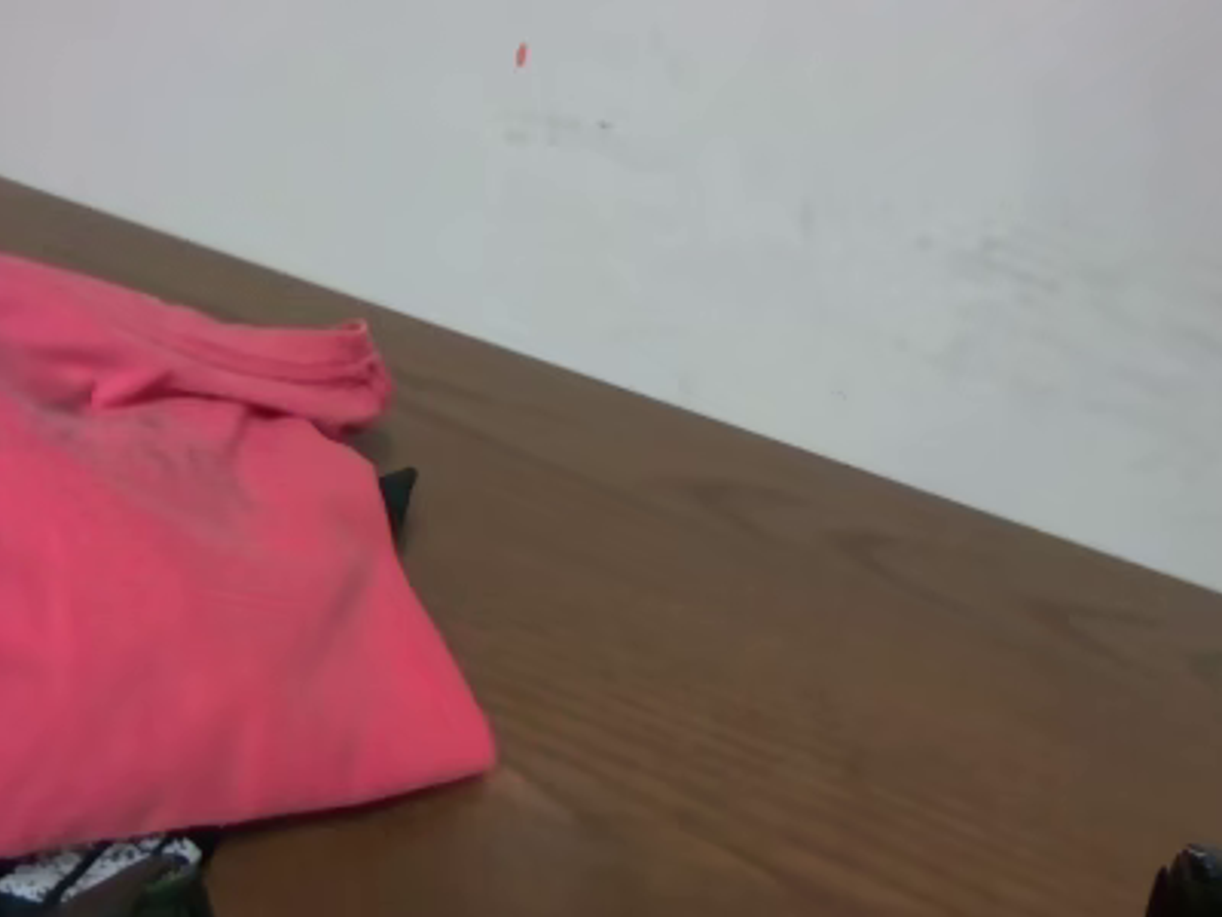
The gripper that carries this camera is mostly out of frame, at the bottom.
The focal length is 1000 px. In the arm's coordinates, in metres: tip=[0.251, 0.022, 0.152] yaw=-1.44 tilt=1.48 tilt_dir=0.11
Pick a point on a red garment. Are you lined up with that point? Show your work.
Red garment: at (77, 606)
Going straight down, the gripper lands: below the picture
Error right in the picture ≈ -0.125 m
Error up in the picture ≈ 0.137 m
Picture right, in the arm's axes = (cos(yaw), sin(yaw)) = (cos(-1.44), sin(-1.44)) = (0.130, -0.991)
Picture up, in the arm's axes = (-sin(yaw), cos(yaw)) = (0.991, 0.130)
Move = error right × picture right + error up × picture up = -0.125 × (0.130, -0.991) + 0.137 × (0.991, 0.130) = (0.120, 0.142) m
Target = tip + move = (0.251, 0.022) + (0.120, 0.142) = (0.371, 0.164) m
Distance to move = √(0.120² + 0.142²) = 0.186 m
Lined up (within 0.02 m)? 0.186 ≥ 0.02, so no
